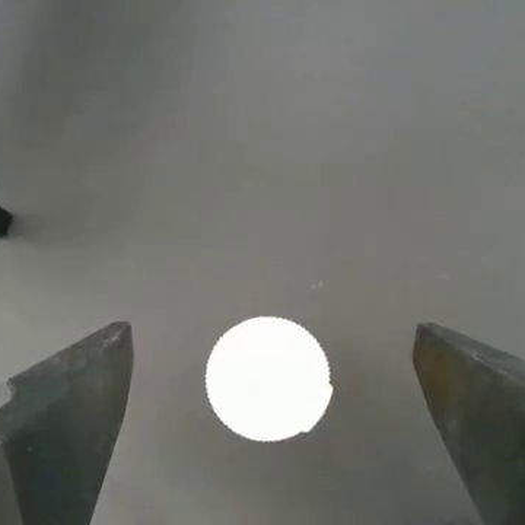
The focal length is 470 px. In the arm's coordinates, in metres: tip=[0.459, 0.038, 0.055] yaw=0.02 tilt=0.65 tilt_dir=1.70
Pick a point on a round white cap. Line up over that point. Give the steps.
Round white cap: at (267, 378)
Where the gripper would land: (272, 350)
Gap right in the picture ≈ -0.001 m
Gap up in the picture ≈ -0.006 m
Picture right, in the arm's axes = (cos(yaw), sin(yaw)) = (cos(0.02), sin(0.02)) = (1.000, 0.020)
Picture up, in the arm's axes = (-sin(yaw), cos(yaw)) = (-0.020, 1.000)
Move = gap right * picture right + gap up * picture up = -0.001 * (1.000, 0.020) + (-0.006) * (-0.020, 1.000) = (-0.001, -0.006) m
Target = tip + move = (0.459, 0.038) + (-0.001, -0.006) = (0.458, 0.032) m
Length of the move = sqrt((-0.001)^2 + (-0.006)^2) = 0.006 m
Lined up before the move (within 0.02 m)? 0.006 < 0.02, so yes
